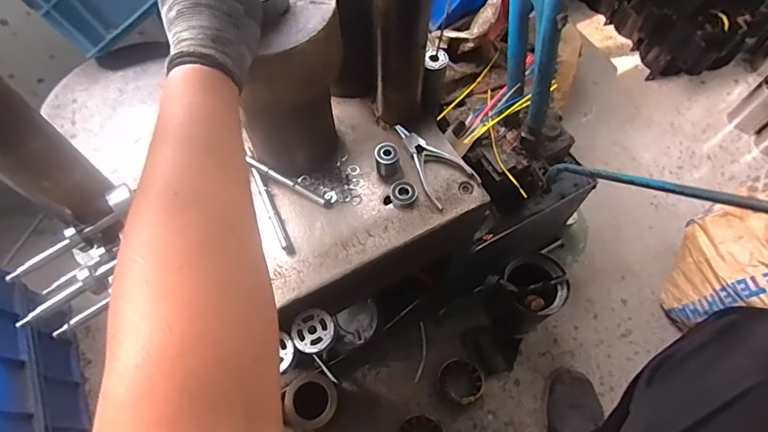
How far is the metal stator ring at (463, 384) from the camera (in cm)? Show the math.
Edges: (438, 380), (484, 380)
True size across the line of sight ~ 9.1 cm
Size in the image = 484 - 438 = 46 px
Focal length ~ 440 px
Depth = focal length * true size / size in the image = 440 * 9.1 / 46 = 87.0 cm
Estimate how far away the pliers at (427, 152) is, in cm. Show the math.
Edges: (393, 127), (480, 183)
True size across the line of sight ~ 13.9 cm
Size in the image = sqrt((480 - 393)**2 + (183 - 127)**2) = 103 px
Depth = focal length * true size / size in the image = 440 * 13.9 / 103 = 59.4 cm
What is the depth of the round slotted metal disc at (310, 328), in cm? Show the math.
Edges: (313, 308), (313, 354)
True size across the line of sight ~ 5.6 cm
Size in the image = 354 - 308 = 46 px
Depth = focal length * true size / size in the image = 440 * 5.6 / 46 = 53.6 cm
